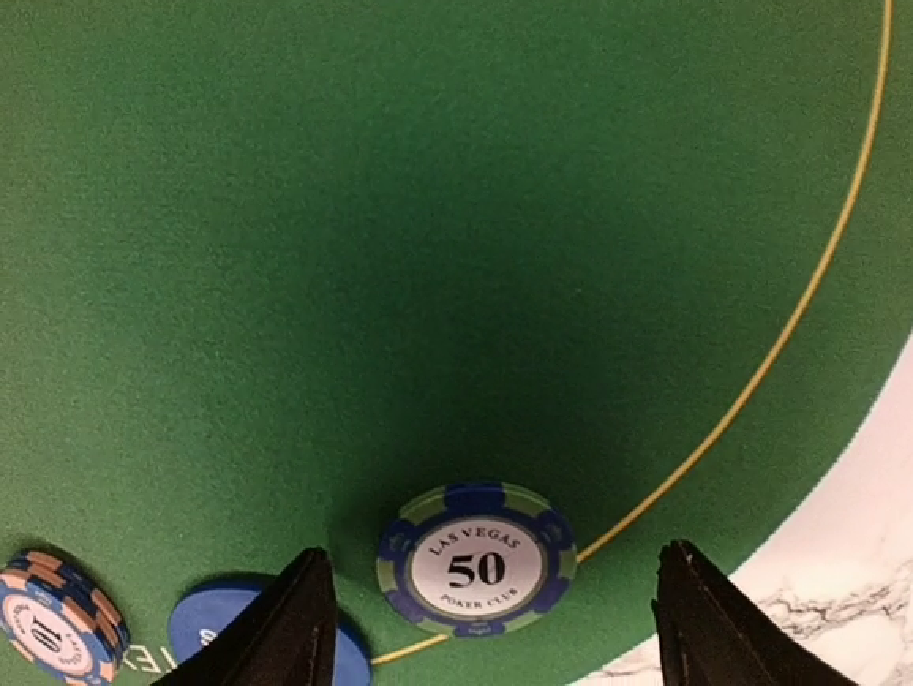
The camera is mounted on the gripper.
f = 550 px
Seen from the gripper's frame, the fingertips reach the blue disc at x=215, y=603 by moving 60 mm to the left, 11 mm down and 5 mm back.
